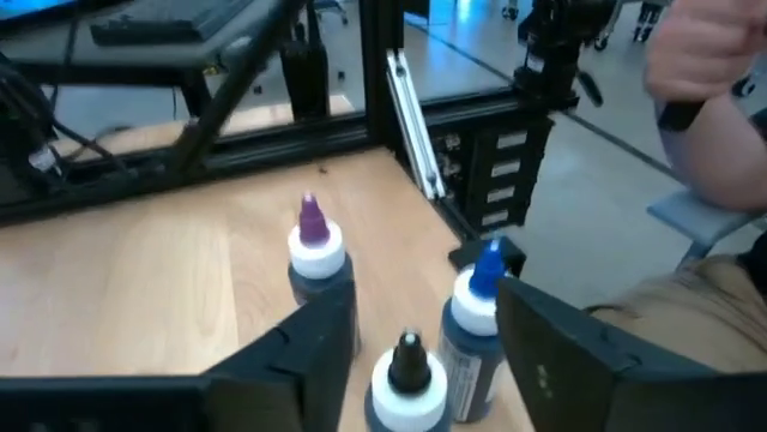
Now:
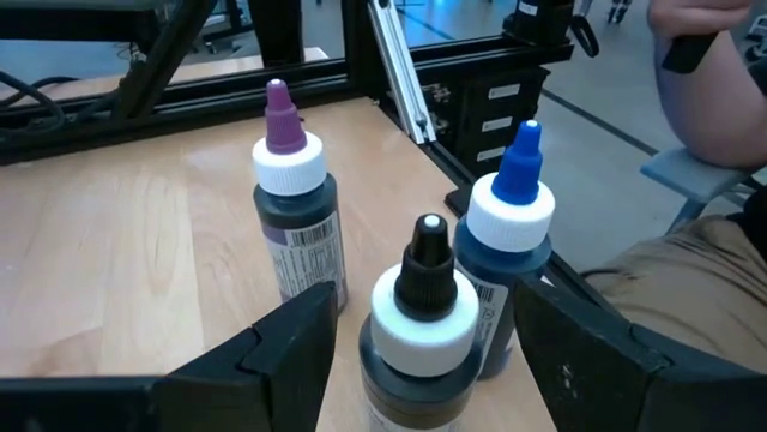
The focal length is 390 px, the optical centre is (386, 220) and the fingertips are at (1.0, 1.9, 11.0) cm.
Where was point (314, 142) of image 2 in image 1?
[336, 234]
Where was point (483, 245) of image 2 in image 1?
[461, 328]
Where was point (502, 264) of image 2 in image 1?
[475, 342]
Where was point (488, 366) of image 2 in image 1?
[471, 413]
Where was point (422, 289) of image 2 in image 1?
[406, 376]
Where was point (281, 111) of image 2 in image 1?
[312, 218]
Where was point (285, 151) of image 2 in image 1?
[313, 245]
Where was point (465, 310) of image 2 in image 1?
[437, 389]
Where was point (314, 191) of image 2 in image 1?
[334, 275]
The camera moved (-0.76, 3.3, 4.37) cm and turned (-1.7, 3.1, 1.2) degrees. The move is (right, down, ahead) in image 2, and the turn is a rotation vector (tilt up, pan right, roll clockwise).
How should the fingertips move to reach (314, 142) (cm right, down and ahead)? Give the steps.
Match in image 1: (336, 234)
Lens distortion: small
Without the rotation = (336, 234) rotated by (1.7, -3.1, -1.2) degrees = (315, 224)
Parallax in y = 224 − 142 = 82 px
Pixels from centre = 224 − 220 = 4 px
Depth = (focal length × move down − pixels from centre × move ahead) / parallax = (390 × 3.3 − 4 × 4.37) / 82 = (1287 − 17.48) / 82 = 1269.52 / 82 = 15.5 cm
Right of the camera = (x − centre x) × depth / focal length = (314 − 386) × 15.5 / 390 = -2.9 cm
Down from the camera = (y − centre y) × depth / focal length = (142 − 220) × 15.5 / 390 = -3.1 cm
From the fingertips = (right, down, depth) − fingertips = (-2.9, -3.1, 15.5) − (1.0, 1.9, 11.0) = (-3.9, -5.0, 4.5) cm
Between the fingers? no
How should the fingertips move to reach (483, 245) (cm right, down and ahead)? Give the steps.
Match in image 1: (461, 328)
Lens distortion: small
Without the rotation = (461, 328) rotated by (1.7, -3.1, -1.2) degrees = (441, 313)
Parallax in y = 313 − 245 = 68 px
Pixels from centre = 313 − 220 = 93 px
Depth = (focal length × move down − pixels from centre × move ahead) / parallax = (390 × 3.3 − 93 × 4.37) / 68 = (1287 − 406.41) / 68 = 880.59 / 68 = 12.9 cm
Right of the camera = (x − centre x) × depth / focal length = (483 − 386) × 12.9 / 390 = 3.2 cm
Down from the camera = (y − centre y) × depth / focal length = (245 − 220) × 12.9 / 390 = 0.8 cm
From the fingertips = (right, down, depth) − fingertips = (3.2, 0.8, 12.9) − (1.0, 1.9, 11.0) = (2.2, -1.1, 1.9) cm
Between the fingers? no
